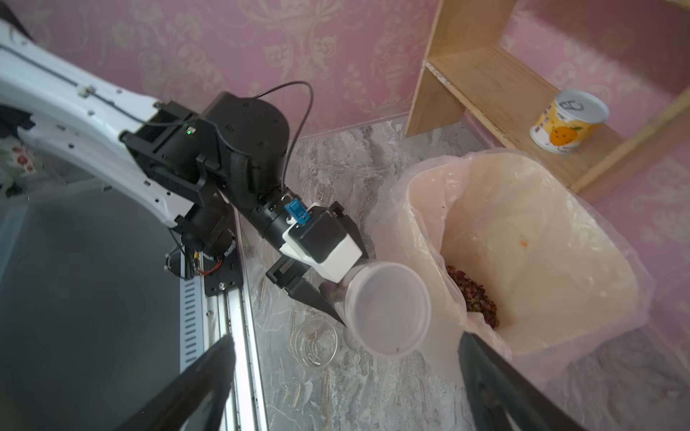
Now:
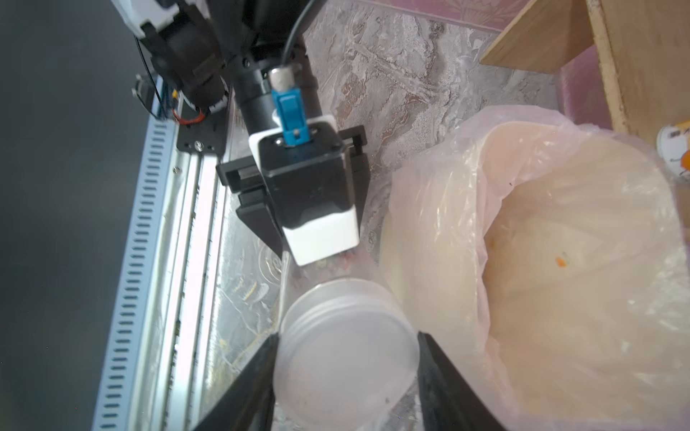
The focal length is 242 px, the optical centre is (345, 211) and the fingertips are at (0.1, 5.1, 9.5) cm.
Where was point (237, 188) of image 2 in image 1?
[282, 283]
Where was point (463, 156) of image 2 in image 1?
[400, 205]
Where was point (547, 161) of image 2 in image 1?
[458, 183]
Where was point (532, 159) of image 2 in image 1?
[448, 186]
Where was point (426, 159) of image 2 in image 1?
[382, 217]
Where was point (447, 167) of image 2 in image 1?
[396, 216]
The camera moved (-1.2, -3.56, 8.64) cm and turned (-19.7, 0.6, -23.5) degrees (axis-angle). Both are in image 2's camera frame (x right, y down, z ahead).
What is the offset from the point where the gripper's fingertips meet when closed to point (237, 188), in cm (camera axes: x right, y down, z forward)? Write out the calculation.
In image 1: (282, 283)
Lens distortion: small, but non-square pixels can throw off triangulation
Depth ≈ 15.6 cm
Right of the camera = (x - centre x) · depth / focal length = (237 - 345) · 15.6 / 242 = -7.0 cm
Down from the camera = (y - centre y) · depth / focal length = (188 - 211) · 15.6 / 242 = -1.5 cm
From the fingertips = (right, down, depth) - fingertips = (-7.0, -1.5, 15.6) - (0.1, 5.1, 9.5) = (-7.1, -6.6, 6.1) cm
Is that point where the fingertips would close? no
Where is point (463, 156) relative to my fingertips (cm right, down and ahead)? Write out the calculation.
In image 1: (400, 205)
Lens distortion: small
Corrected for the turn = (400, 205) rotated by (19.7, -0.6, 23.5) degrees = (415, 144)
Parallax in x = 415 - 463 = -48 px
Pixels from centre = 415 - 345 = 70 px
Depth = (focal length · move right - pixels from centre · move ahead) / parallax = (242 · (-1.2) - 70 · 8.64) / (-48) = (-290.4 - 604.8) / (-48) = -895.2 / (-48) = 18.7 cm
Right of the camera ≈ 9.0 cm
Down from the camera ≈ -3.9 cm
From the fingertips = (right, down, depth) - fingertips = (9.0, -3.9, 18.7) - (0.1, 5.1, 9.5) = (8.9, -9.0, 9.2) cm
Is that point where the fingertips would close? no
